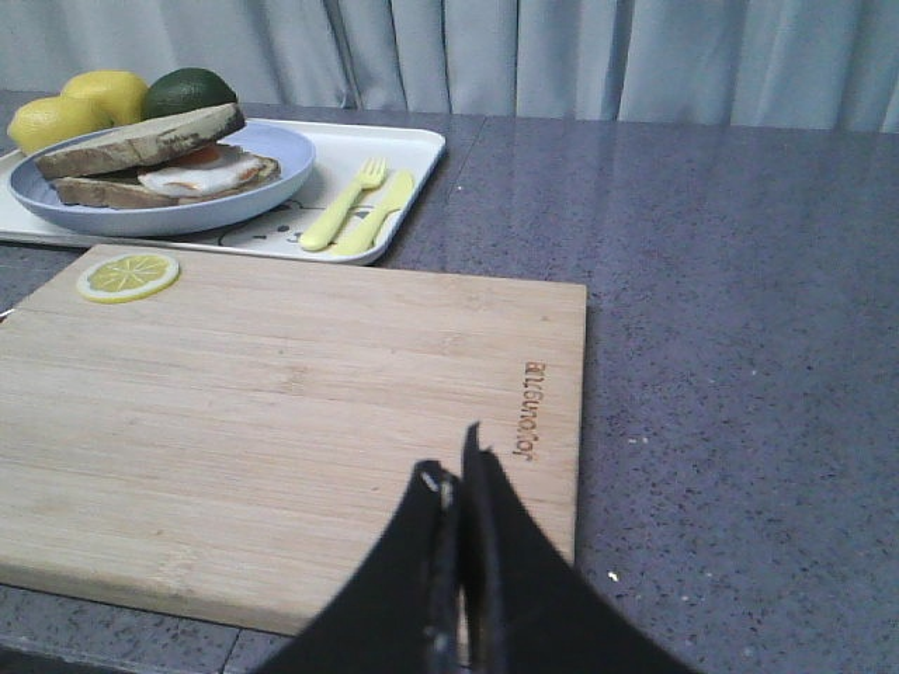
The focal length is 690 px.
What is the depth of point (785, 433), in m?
0.337
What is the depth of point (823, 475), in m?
0.314
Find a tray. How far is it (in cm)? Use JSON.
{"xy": [344, 146], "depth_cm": 66.7}
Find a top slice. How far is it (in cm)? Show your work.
Location: (155, 141)
Edge pixels: (42, 172), (242, 116)
Size in pixels = √((242 - 42)² + (172 - 116)²) = 208 px
Physical size ≈ 15.6 cm
Depth = focal length × physical size / size in pixels = 690 × 15.6 / 208 = 51.8 cm
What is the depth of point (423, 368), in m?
0.355
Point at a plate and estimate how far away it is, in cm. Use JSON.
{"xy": [273, 141], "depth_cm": 62.3}
